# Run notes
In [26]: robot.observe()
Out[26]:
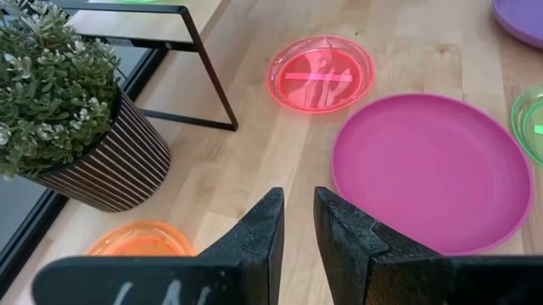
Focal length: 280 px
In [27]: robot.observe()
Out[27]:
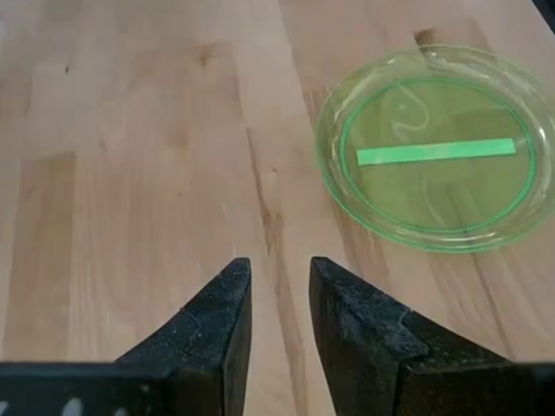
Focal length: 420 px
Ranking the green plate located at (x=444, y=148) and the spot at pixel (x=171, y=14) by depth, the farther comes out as the spot at pixel (x=171, y=14).
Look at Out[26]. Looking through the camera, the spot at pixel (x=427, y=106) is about 33.9 cm away.
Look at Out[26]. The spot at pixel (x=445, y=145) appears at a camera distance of 31.6 cm.
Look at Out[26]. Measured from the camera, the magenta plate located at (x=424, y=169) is 30.6 cm away.
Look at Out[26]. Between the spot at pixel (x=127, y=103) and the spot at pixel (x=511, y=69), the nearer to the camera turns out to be the spot at pixel (x=127, y=103).
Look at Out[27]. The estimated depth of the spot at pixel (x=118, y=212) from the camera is 29.6 cm.
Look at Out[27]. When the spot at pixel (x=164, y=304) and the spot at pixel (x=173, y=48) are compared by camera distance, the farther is the spot at pixel (x=173, y=48).
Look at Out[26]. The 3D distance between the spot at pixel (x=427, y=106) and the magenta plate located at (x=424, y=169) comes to 8.6 cm.
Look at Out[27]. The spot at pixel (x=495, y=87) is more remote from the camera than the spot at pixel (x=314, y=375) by 6.8 cm.
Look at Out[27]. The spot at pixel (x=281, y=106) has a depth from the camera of 31.9 cm.
